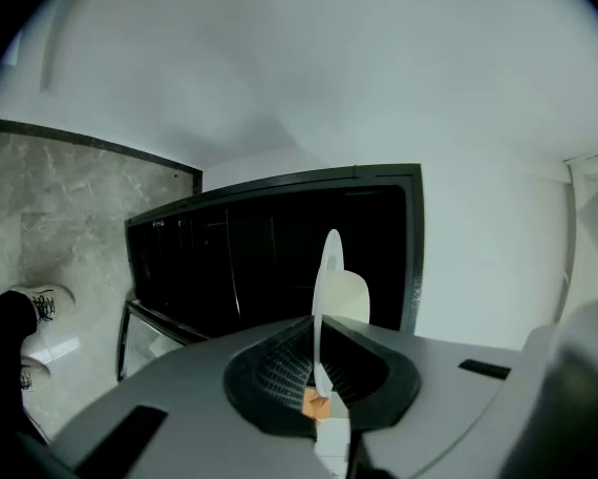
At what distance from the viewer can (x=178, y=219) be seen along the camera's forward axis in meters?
0.439

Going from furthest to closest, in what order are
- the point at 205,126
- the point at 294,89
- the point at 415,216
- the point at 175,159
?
the point at 175,159, the point at 205,126, the point at 294,89, the point at 415,216

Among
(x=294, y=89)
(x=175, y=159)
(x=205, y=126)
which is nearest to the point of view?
(x=294, y=89)

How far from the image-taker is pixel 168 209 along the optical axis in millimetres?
376

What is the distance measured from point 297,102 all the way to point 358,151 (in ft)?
1.106

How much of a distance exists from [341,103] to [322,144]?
0.771 feet

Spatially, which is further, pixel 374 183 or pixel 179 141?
pixel 179 141

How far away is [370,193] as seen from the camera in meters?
0.260

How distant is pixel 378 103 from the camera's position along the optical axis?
407mm

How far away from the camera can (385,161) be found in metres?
0.593

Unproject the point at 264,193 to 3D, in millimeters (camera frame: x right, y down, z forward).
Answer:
(-63, -83, 282)

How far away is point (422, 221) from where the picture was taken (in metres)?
0.210

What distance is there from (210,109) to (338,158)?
0.545m

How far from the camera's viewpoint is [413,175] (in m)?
0.205

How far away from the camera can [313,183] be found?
25.4cm

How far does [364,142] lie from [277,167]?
428 millimetres

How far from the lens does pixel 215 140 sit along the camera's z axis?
605 millimetres

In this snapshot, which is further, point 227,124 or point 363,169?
point 227,124

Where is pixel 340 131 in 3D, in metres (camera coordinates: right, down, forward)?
(0.171, -0.467, 0.588)

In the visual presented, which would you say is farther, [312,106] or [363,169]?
[312,106]

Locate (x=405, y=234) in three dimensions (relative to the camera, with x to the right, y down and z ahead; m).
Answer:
(0.172, -0.007, 0.224)

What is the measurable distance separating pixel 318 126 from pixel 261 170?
1.162ft

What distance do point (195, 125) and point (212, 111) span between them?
0.112 metres
